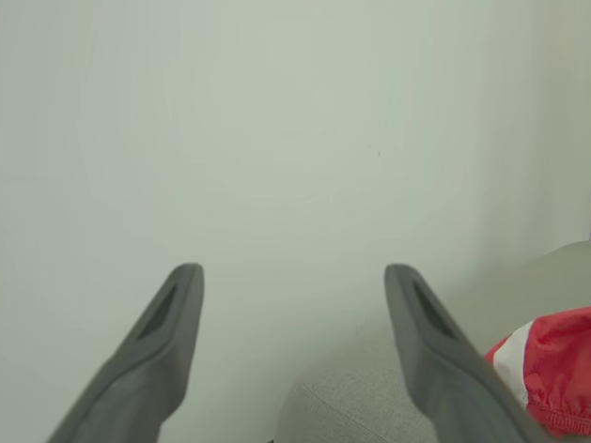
Query: Between the spot at pixel (37,187) and the spot at pixel (39,22), what's the distance (cm)? Return JSON.
Result: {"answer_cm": 21.9}
Query: What depth does the camera see the spot at pixel (341,6) at (cm)? Return JSON.
Result: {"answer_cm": 90.1}
Query: When you look at this picture and think about how far things are from the camera, which would you say is nearer, the spot at pixel (342,4) or the spot at pixel (123,419)? Return JSON.
Result: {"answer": "spot at pixel (123,419)"}
Query: The spot at pixel (313,393) vs the spot at pixel (444,206): is the first one farther from the camera? Return JSON.
Result: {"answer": false}
